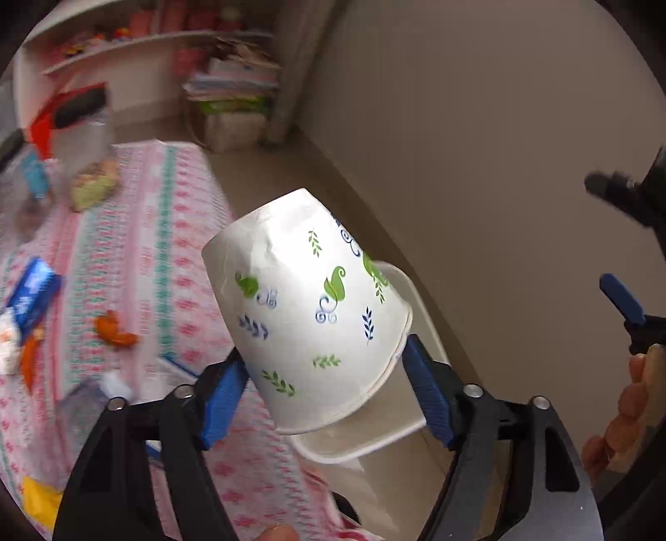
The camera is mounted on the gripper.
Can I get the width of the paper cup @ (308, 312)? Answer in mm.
70 mm.
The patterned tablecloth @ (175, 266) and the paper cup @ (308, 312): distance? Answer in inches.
9.6 in.
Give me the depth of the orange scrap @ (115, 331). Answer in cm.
18.2 cm.
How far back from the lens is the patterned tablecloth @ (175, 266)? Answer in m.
0.262 m.
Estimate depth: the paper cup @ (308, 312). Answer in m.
0.091 m.
